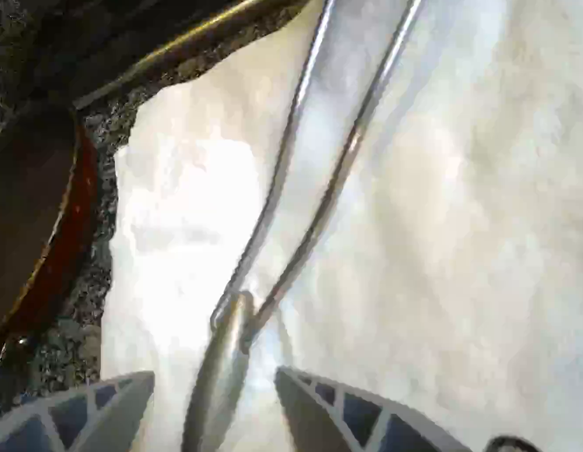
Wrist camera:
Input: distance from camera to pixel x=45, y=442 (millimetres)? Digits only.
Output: 74
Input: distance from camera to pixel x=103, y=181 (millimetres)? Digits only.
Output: 281
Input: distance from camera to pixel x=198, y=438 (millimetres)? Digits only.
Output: 106
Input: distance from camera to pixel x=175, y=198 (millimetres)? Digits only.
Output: 155
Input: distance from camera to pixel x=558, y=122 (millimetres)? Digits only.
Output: 98
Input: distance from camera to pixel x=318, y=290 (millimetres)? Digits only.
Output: 115
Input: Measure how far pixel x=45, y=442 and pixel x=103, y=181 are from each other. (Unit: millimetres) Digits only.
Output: 235
